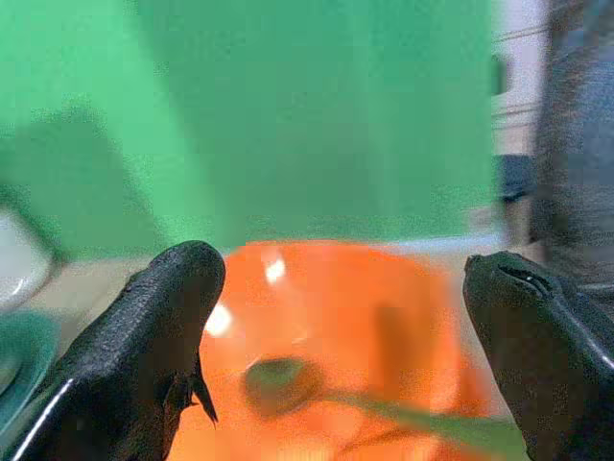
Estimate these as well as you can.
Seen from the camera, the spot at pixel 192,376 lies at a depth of 8.3 cm.
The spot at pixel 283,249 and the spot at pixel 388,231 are 11.1 cm apart.
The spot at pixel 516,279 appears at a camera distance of 7.9 cm.
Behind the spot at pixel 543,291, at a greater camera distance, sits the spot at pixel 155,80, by 26.9 cm.
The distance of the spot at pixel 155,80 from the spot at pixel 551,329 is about 35.8 cm.
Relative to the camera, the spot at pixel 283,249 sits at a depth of 31.3 cm.
